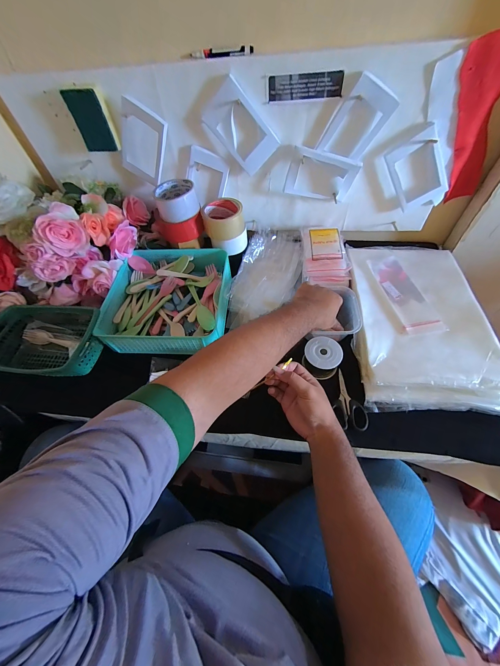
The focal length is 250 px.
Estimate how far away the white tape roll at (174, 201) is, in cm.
55.0
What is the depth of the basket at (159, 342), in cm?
56.1
